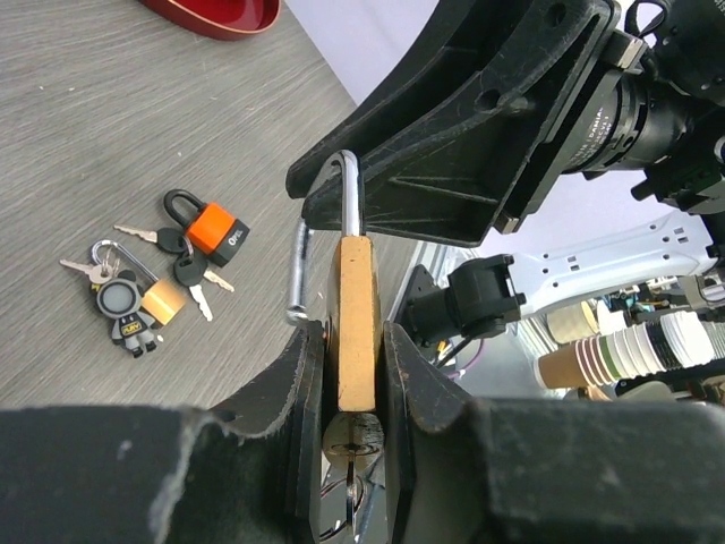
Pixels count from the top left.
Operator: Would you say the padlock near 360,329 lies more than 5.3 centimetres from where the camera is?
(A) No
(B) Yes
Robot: (B)
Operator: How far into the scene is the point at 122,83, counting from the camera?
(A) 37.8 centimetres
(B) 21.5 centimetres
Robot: (A)
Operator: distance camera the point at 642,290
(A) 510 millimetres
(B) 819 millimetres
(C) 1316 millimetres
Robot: (C)
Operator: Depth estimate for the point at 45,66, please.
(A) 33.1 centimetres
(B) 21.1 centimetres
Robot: (A)
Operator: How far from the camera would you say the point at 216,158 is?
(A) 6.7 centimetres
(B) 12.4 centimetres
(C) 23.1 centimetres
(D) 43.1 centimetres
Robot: (D)
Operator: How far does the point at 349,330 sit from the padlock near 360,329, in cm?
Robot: 0.3 centimetres
